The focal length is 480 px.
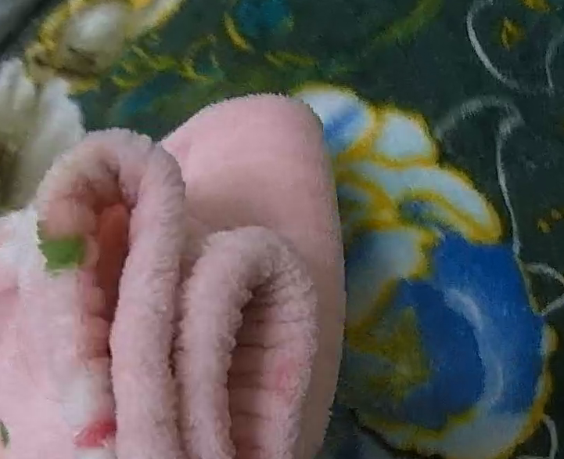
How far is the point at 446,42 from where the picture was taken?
0.18m

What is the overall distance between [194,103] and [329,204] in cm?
12.1

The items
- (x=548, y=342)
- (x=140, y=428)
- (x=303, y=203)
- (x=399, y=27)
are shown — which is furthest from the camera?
(x=399, y=27)

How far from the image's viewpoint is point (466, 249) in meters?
0.17

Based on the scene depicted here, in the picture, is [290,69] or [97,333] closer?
[97,333]

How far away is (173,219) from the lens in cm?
9.5

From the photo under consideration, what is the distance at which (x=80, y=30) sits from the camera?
0.26m

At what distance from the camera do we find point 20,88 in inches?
11.10

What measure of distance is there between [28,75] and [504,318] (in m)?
0.30

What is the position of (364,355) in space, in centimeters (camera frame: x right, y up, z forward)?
(3.3, -4.8, 18.2)

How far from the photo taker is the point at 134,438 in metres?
0.08

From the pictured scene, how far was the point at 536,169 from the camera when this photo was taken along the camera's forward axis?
6.57 inches

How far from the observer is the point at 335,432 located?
18.1 cm

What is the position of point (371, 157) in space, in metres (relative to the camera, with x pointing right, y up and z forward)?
(0.037, 0.029, 0.191)

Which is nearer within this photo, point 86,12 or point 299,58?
point 299,58

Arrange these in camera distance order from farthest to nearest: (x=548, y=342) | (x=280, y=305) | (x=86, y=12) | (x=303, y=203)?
(x=86, y=12)
(x=548, y=342)
(x=303, y=203)
(x=280, y=305)

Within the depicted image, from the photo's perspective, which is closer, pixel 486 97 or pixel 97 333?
pixel 97 333

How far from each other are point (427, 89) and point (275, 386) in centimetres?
14.1

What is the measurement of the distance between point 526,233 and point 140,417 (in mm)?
150

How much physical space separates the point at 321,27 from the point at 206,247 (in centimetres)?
15.0

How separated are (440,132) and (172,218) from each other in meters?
0.13

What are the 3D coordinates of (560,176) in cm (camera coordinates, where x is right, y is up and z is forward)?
(10.8, 2.4, 16.3)

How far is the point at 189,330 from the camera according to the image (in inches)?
3.45
